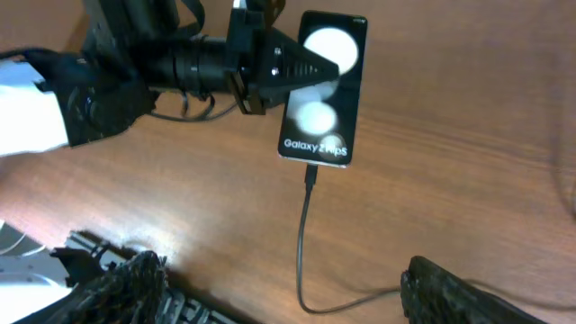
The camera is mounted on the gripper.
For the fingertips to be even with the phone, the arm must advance 8 in.
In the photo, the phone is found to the right of the gripper.
